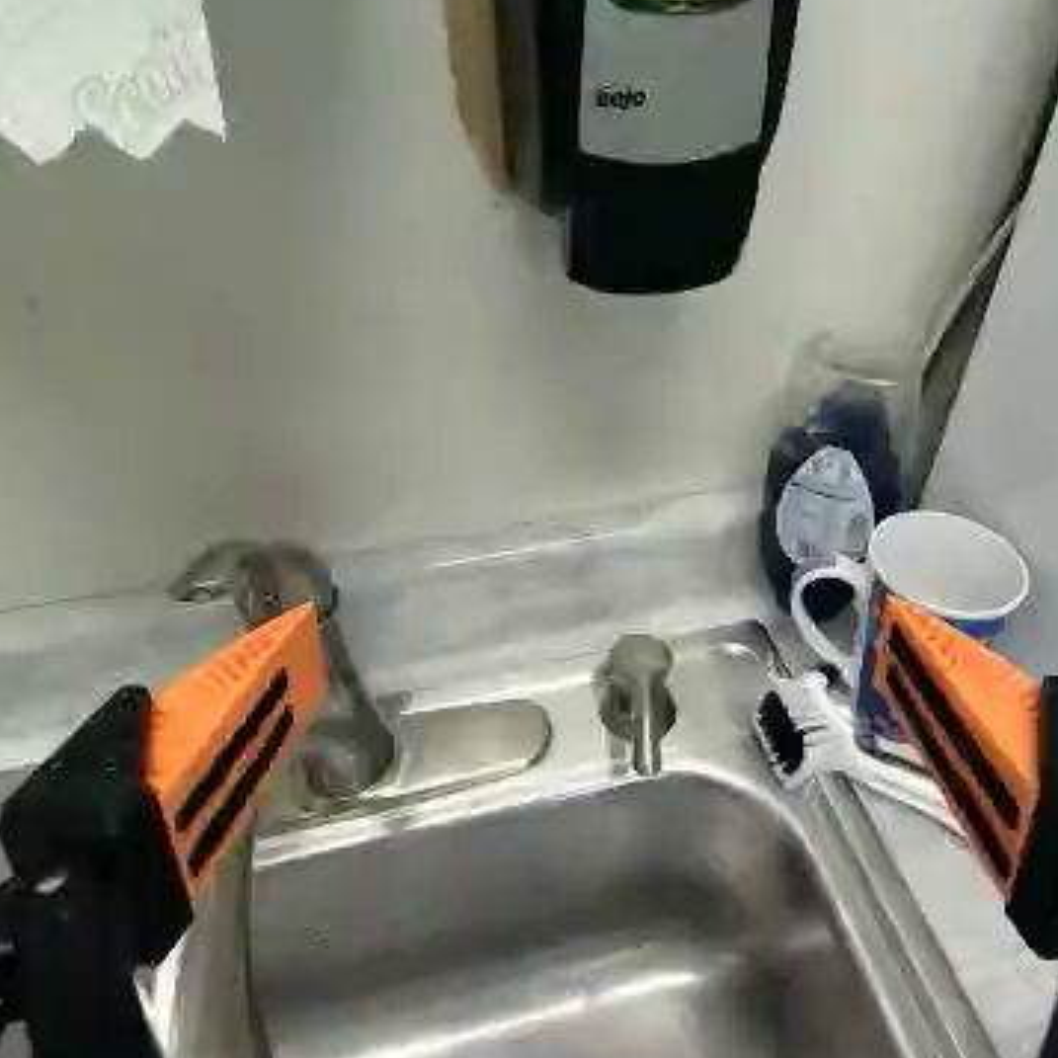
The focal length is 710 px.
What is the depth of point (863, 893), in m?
0.408
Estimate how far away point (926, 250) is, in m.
0.461
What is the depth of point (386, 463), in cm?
46.7
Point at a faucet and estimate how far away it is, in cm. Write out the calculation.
Location: (635, 709)
Edge pixels: (638, 635), (638, 772)
Apparent size = 772 - 635 = 137 px
Real size ≈ 9.0 cm
Distance from the camera = focal length * real size / apparent size = 710 * 9.0 / 137 = 46.6 cm
